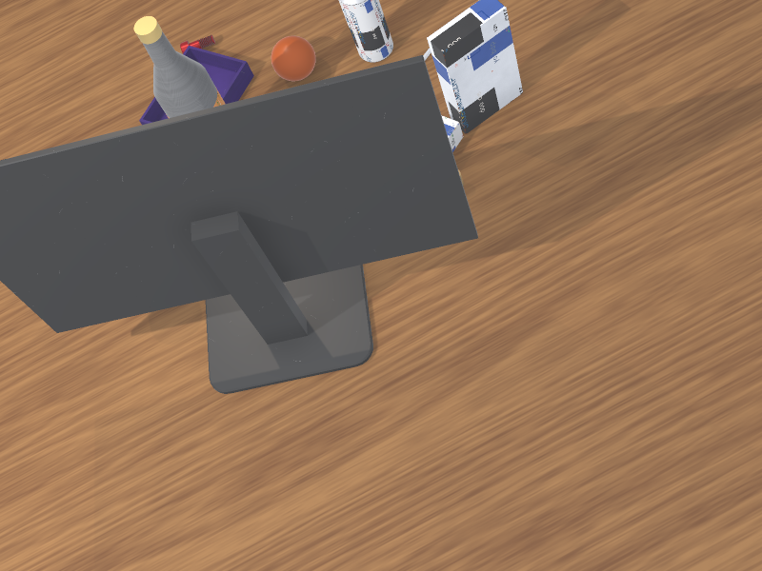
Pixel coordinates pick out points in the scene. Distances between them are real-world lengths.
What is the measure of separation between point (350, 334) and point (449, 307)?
0.432ft

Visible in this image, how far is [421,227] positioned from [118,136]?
0.38 meters

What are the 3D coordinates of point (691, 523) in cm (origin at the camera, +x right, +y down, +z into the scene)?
(34.6, 26.5, 128.1)

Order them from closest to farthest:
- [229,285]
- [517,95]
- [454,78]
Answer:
[229,285]
[454,78]
[517,95]

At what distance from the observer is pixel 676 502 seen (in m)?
1.30

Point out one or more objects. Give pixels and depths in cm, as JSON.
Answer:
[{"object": "ball", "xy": [293, 58], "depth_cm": 166.3}, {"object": "bolt", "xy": [198, 43], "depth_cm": 177.3}]

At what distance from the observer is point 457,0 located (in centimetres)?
172.0

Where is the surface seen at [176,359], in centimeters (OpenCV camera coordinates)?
(-27.2, 9.8, 153.6)

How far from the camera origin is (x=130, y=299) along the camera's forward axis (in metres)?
1.42

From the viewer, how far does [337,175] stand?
1244 millimetres

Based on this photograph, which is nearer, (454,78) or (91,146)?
(91,146)

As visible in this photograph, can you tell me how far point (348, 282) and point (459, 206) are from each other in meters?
0.25

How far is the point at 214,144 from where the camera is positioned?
1172 millimetres

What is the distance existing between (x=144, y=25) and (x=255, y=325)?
1.300 ft

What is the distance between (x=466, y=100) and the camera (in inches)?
60.87

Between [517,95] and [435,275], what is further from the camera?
[517,95]

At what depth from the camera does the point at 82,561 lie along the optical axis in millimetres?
1428

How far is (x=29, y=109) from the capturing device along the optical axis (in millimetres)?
1816
